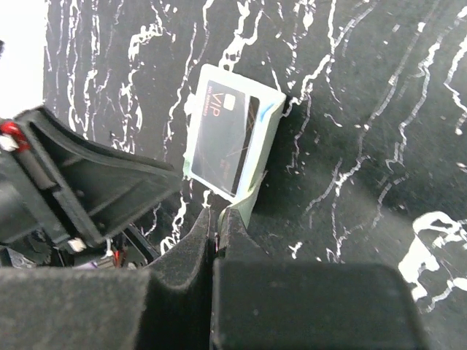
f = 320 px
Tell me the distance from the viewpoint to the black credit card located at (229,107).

248 mm.

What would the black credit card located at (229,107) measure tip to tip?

close to 83 mm

